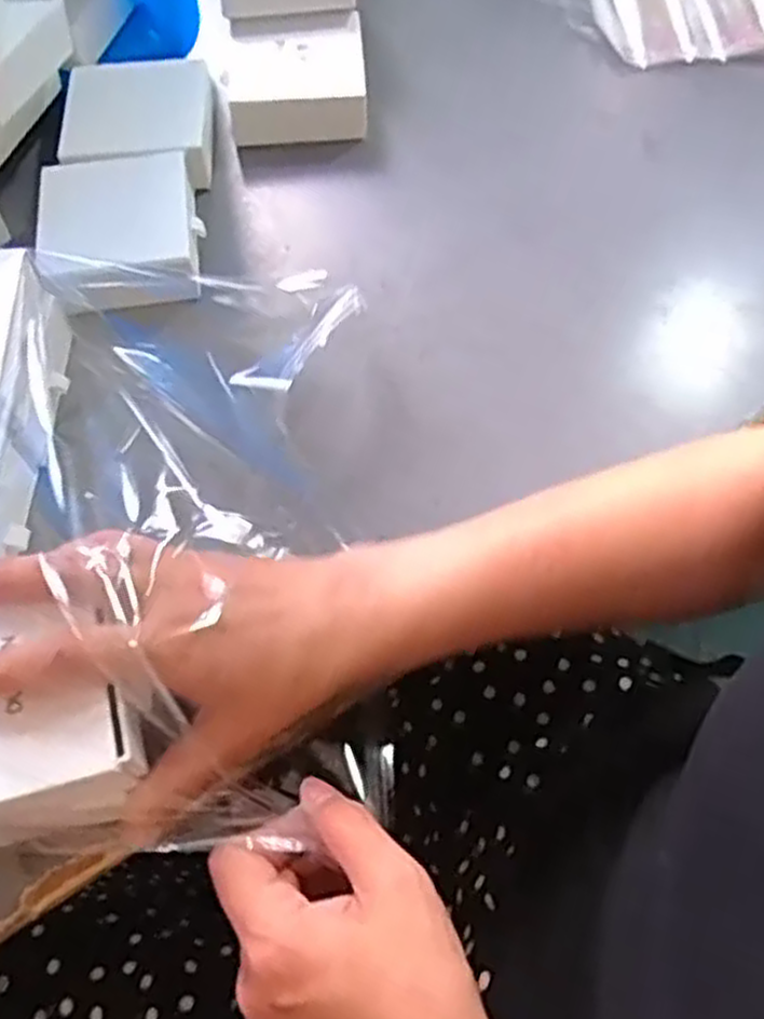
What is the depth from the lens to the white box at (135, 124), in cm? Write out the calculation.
Edge pixels: (62, 124), (213, 124)
Actual size across the view ≈ 10.3 cm
Apparent size = 213 − 62 = 151 px
Focal length ≈ 840 px
Distance = focal length × actual size / apparent size = 840 × 10.3 / 151 = 57.3 cm
